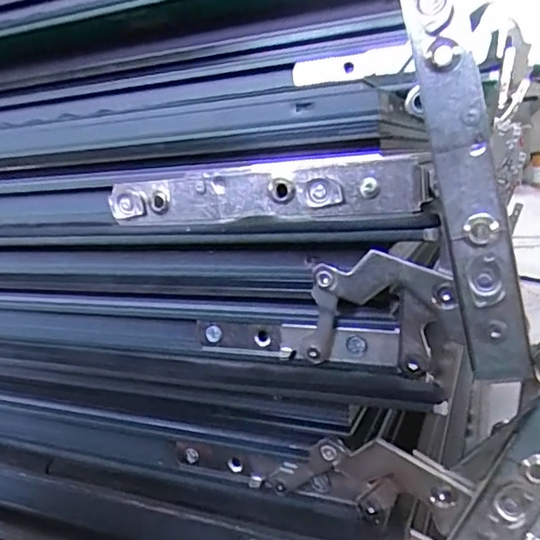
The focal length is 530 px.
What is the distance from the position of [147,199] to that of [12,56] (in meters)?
0.261

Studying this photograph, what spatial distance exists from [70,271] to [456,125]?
0.697ft

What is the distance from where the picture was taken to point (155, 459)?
0.285 m

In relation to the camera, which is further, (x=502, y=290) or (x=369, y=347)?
(x=369, y=347)

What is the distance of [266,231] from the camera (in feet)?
0.720

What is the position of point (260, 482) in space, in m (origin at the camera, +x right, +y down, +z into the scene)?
(-0.005, 0.102, 0.256)

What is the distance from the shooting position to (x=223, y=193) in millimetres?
233

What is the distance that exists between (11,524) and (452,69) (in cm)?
39.1

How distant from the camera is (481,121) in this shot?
18.1 cm

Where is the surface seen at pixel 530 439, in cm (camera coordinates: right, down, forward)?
(9.3, 6.1, 19.0)

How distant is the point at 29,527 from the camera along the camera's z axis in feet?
1.192

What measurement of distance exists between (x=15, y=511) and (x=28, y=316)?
161 millimetres

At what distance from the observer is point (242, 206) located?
230 millimetres

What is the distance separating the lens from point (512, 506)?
7.65 inches

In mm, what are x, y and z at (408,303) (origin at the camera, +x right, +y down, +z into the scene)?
(55, 13, 210)

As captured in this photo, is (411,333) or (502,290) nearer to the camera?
(502,290)

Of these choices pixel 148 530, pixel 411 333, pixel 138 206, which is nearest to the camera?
pixel 411 333

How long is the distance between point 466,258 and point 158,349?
0.162 meters

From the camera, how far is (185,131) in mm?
255

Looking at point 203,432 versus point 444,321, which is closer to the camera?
point 444,321

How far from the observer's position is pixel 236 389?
0.852ft

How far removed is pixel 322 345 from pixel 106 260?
12.5 centimetres

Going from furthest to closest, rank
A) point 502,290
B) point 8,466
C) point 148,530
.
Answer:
1. point 8,466
2. point 148,530
3. point 502,290
